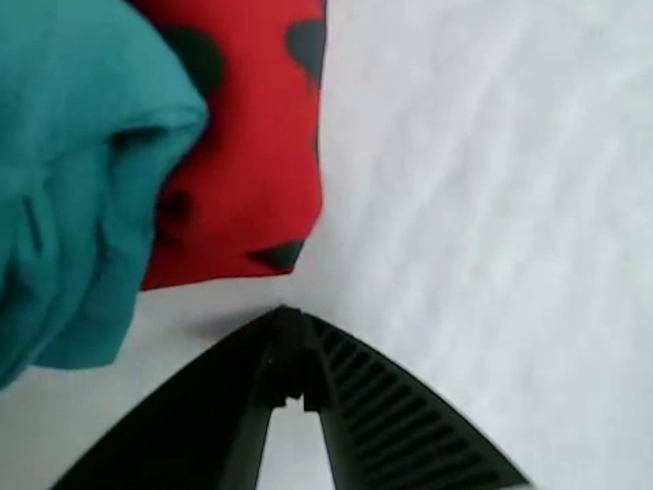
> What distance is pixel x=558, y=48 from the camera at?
104 millimetres.
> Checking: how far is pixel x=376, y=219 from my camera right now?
115 millimetres.
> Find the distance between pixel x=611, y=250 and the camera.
115 millimetres.
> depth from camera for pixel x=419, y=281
118 millimetres.
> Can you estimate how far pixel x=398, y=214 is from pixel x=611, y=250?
39 millimetres.
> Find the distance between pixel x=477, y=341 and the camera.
121 millimetres.
